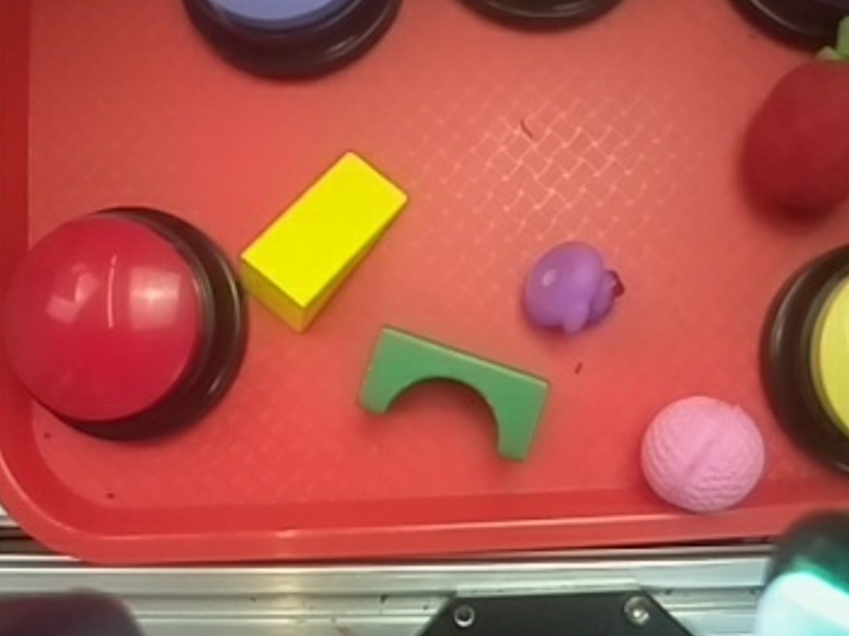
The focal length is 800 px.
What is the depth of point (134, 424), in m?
0.281
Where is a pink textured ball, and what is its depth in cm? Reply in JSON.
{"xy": [702, 451], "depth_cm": 26.9}
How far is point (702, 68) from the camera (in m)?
0.306
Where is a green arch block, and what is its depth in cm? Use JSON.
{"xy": [458, 366], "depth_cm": 27.1}
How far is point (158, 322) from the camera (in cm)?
27.0
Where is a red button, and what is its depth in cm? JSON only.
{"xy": [107, 318], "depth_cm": 26.7}
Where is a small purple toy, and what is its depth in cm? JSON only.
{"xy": [572, 286], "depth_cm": 27.6}
